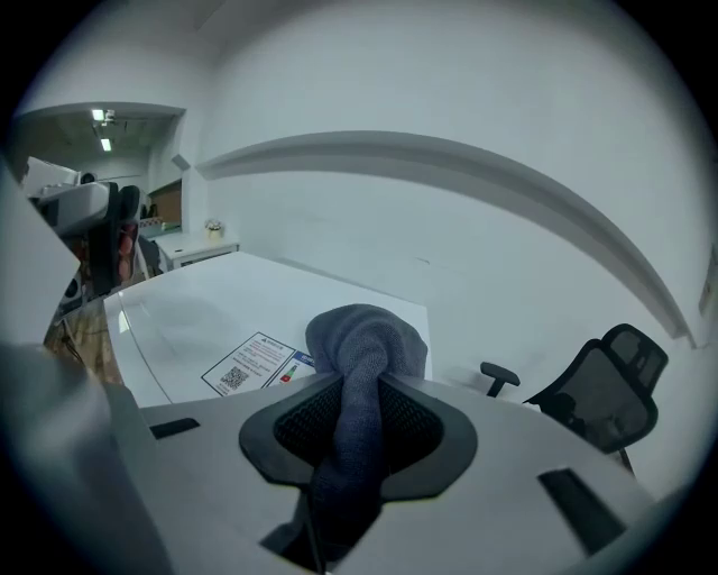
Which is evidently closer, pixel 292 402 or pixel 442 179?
pixel 292 402

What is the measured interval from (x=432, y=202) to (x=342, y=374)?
2.721 feet

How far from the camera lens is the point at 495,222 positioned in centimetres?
60.9

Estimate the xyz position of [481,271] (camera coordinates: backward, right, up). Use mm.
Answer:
(-699, 573, 99)

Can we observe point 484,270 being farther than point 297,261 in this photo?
No

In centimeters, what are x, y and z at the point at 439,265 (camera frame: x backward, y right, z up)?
(-77.6, 38.3, 13.0)

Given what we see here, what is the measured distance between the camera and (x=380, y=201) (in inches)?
30.81

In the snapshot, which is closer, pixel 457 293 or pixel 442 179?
pixel 442 179

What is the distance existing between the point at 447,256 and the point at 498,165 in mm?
466

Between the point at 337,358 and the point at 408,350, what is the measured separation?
0.166ft

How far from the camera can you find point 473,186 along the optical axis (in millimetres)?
598

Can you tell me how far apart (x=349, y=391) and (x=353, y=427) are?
2.2 cm

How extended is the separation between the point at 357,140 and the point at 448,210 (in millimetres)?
555

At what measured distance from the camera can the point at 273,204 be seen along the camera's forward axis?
103.6 cm

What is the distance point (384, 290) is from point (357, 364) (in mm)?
841

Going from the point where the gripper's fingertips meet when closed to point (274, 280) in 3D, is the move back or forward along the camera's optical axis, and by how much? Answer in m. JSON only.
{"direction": "forward", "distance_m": 0.182}

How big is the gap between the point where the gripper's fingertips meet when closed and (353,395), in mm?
16

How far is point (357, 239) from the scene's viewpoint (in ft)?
2.941

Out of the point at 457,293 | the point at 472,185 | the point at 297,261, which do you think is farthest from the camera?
the point at 297,261

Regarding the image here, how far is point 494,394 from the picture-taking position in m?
0.676

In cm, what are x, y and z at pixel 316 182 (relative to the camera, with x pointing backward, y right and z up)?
(-86.8, -25.3, 63.7)

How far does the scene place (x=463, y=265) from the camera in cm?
72.7

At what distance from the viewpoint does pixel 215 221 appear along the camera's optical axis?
1.268 metres

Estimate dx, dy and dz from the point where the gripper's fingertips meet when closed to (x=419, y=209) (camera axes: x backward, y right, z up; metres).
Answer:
(-0.623, 0.283, 0.443)

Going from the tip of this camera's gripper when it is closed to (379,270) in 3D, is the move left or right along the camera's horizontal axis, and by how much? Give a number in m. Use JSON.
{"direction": "right", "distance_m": 0.111}

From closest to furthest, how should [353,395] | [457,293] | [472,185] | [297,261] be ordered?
1. [353,395]
2. [472,185]
3. [457,293]
4. [297,261]

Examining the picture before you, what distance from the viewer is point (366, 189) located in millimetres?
786
